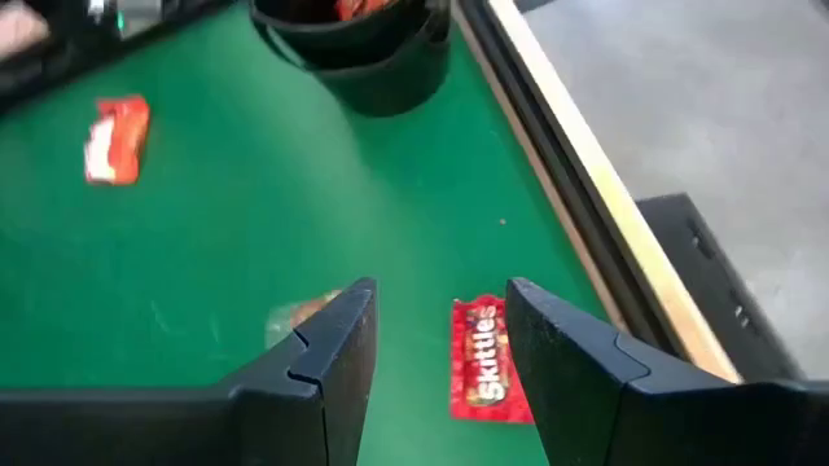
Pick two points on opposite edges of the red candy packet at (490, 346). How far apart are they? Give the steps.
True size: about 7.7 cm
Edges: (490, 295), (490, 420)
Apparent size = 420 - 295 = 125 px
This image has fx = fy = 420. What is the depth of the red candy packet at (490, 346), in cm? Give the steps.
Distance = focal length * true size / apparent size = 420 * 7.7 / 125 = 25.9 cm
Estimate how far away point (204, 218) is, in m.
0.37
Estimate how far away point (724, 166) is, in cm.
106.1
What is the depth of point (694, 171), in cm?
107.4
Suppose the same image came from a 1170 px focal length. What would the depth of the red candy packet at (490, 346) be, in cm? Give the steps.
Distance = focal length * true size / apparent size = 1170 * 7.7 / 125 = 72.1 cm
